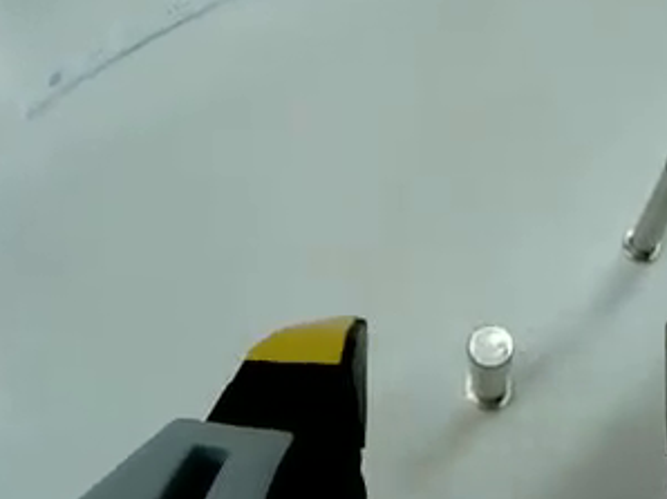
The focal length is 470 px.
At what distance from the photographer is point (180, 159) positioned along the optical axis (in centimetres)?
26.2

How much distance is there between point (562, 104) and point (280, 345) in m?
0.199

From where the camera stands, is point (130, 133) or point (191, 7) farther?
point (191, 7)

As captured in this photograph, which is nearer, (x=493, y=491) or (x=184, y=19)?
(x=493, y=491)

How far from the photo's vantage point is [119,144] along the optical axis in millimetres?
283

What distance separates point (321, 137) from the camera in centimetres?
24.6

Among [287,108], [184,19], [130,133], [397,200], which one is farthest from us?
[184,19]

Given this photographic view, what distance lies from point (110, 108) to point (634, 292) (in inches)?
13.23

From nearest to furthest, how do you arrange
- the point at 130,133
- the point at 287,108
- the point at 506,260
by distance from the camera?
the point at 506,260 → the point at 287,108 → the point at 130,133

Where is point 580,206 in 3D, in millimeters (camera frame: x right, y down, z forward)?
(108, -16, 188)

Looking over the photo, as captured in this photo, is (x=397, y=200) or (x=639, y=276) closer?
(x=639, y=276)

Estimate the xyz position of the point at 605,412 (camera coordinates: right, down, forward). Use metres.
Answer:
(0.090, 0.065, 0.146)

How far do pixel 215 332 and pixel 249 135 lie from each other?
0.112 meters

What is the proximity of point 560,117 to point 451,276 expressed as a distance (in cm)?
10.6

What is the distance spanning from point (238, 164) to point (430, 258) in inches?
4.56

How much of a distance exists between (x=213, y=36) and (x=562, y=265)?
0.935ft

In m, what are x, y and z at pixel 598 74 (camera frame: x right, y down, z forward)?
(0.147, -0.096, 0.222)

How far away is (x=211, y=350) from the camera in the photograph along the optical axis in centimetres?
20.0

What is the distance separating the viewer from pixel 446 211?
0.674ft

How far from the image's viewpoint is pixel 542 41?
24.6 cm

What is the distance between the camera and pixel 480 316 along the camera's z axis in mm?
178

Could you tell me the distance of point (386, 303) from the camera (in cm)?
19.2

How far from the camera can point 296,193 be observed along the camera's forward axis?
23.0 centimetres
